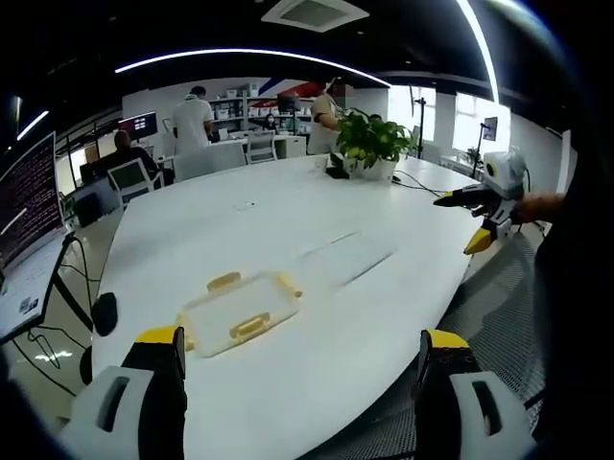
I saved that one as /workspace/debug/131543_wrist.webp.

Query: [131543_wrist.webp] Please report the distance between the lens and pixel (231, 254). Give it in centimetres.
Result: 40.6 cm.
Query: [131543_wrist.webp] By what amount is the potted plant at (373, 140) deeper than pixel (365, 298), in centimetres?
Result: 44.6 cm.
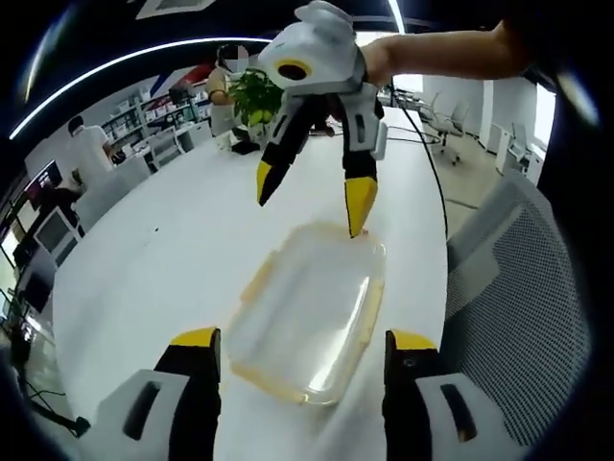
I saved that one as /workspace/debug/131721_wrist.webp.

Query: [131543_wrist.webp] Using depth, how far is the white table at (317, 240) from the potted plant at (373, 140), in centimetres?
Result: 57.7 cm.
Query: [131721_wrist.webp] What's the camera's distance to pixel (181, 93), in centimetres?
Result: 268.8 cm.
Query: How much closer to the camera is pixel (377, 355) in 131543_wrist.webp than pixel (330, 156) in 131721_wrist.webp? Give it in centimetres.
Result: 33.7 cm.
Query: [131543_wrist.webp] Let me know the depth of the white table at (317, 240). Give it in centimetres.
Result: 45.4 cm.
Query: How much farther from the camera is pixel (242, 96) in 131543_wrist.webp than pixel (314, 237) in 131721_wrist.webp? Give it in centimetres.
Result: 442.7 cm.
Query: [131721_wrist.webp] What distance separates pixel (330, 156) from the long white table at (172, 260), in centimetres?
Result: 48.8 cm.
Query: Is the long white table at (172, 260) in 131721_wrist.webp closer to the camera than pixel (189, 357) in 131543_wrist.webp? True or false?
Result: False.
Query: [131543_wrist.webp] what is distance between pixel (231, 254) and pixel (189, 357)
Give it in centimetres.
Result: 23.6 cm.
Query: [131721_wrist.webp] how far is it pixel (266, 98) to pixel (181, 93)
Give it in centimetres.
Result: 389.5 cm.
